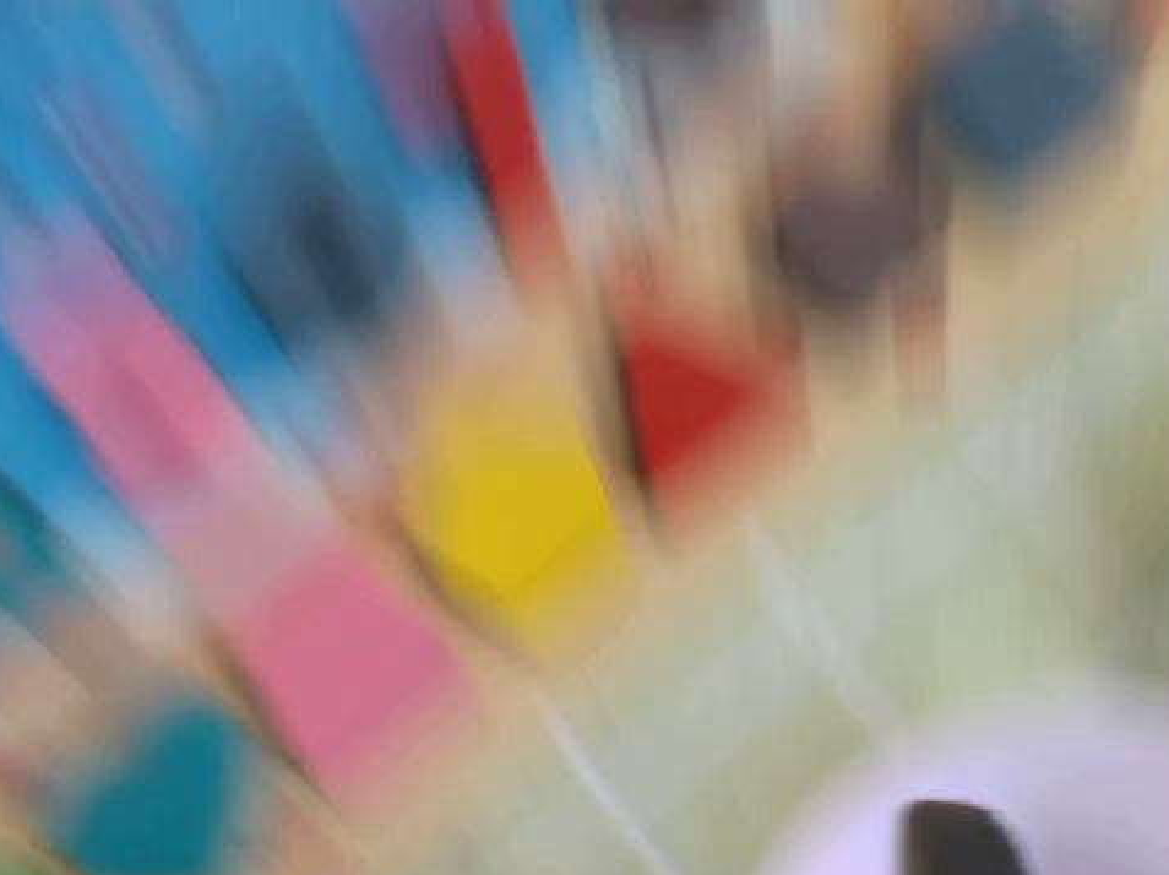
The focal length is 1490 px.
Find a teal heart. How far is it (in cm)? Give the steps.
Position in the image: (150, 819)
Edge pixels: (62, 794), (251, 794)
Apparent span = 251 − 62 = 189 px
Actual span ≈ 3.2 cm
Depth = focal length × actual span / apparent span = 1490 × 3.2 / 189 = 25.2 cm
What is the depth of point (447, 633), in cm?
26.6
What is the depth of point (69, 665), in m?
0.26
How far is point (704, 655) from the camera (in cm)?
26.7
